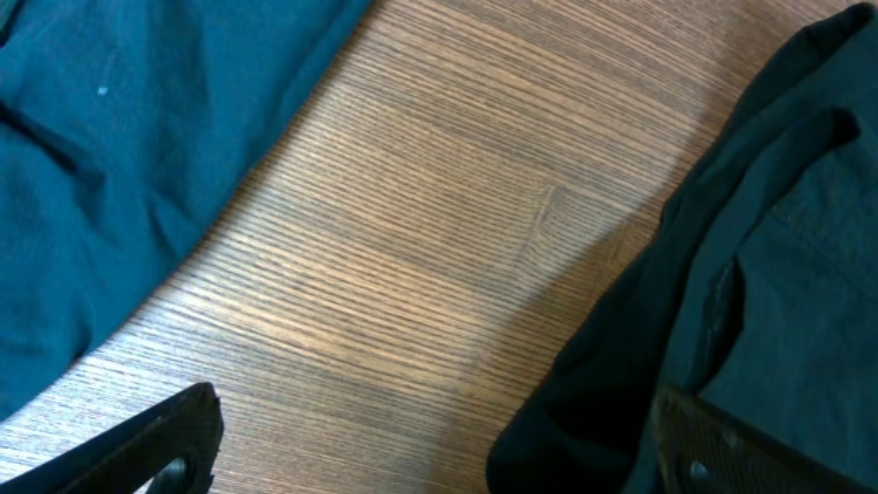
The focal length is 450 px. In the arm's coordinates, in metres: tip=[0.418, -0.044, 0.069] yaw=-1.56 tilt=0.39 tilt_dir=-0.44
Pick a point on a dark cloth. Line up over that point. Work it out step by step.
Dark cloth: at (736, 316)
Where the gripper would land: (401, 312)
Offset right in the image ≈ 0.145 m
Offset up in the image ≈ -0.006 m
Image right, in the arm's axes = (cos(yaw), sin(yaw)) = (cos(-1.56), sin(-1.56)) = (0.011, -1.000)
Image up, in the arm's axes = (-sin(yaw), cos(yaw)) = (1.000, 0.011)
Move = offset right × image right + offset up × image up = 0.145 × (0.011, -1.000) + (-0.006) × (1.000, 0.011) = (-0.004, -0.145) m
Target = tip + move = (0.418, -0.044) + (-0.004, -0.145) = (0.414, -0.189) m
Distance to move = √((-0.004)² + (-0.145)²) = 0.145 m
Already lined up (within 0.02 m)? 0.145 ≥ 0.02, so no
